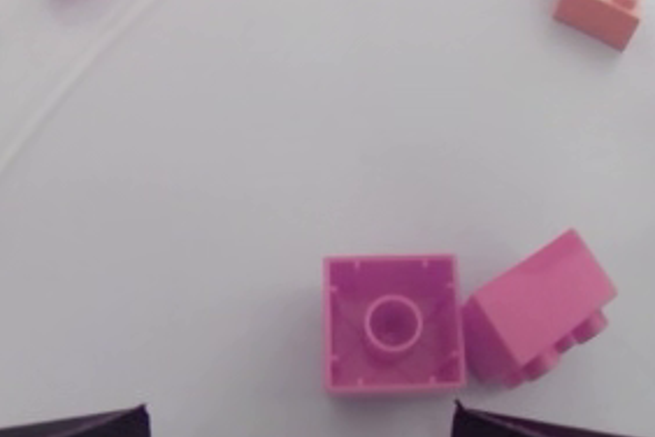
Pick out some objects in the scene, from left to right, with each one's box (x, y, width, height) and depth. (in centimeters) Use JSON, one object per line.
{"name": "pink toy brick", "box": [325, 256, 140, 139], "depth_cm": 12.1}
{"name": "pink toy brick", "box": [462, 230, 154, 156], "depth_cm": 10.5}

